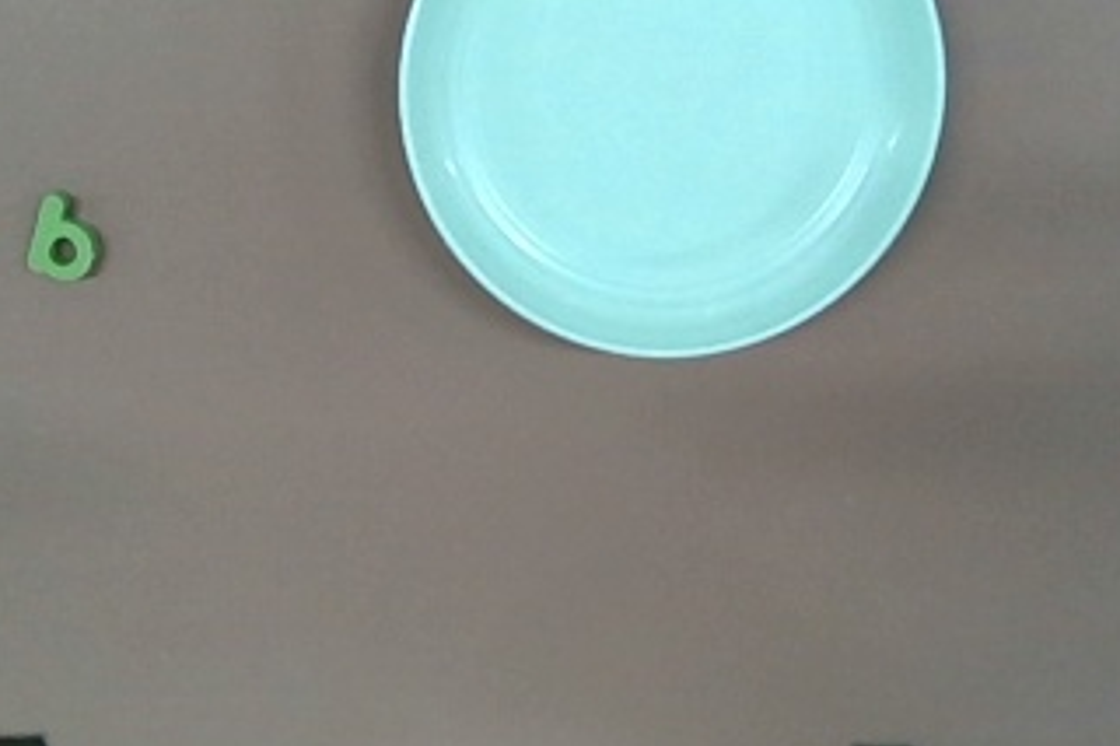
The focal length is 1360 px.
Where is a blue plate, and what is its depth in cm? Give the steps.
Position in the image: (677, 57)
Edge pixels: (400, 84), (943, 84)
Size in pixels = 943 - 400 = 543 px
Physical size ~ 19.8 cm
Depth = focal length * physical size / size in pixels = 1360 * 19.8 / 543 = 49.6 cm
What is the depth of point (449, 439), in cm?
55.7
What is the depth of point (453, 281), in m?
0.538
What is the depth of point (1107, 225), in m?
0.533
